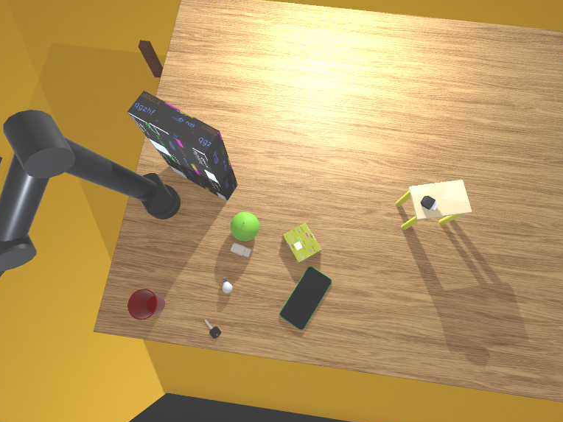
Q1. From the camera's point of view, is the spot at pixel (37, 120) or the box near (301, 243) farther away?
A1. The box near (301, 243).

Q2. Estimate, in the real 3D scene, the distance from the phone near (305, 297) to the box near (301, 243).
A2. Roughly 14.2 centimetres.

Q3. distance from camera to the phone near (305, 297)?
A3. Roughly 88.3 centimetres.

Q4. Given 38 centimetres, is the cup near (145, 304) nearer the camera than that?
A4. No.

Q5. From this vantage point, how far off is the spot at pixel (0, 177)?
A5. Roughly 189.4 centimetres.

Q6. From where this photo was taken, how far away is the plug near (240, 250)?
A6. Roughly 90.4 centimetres.

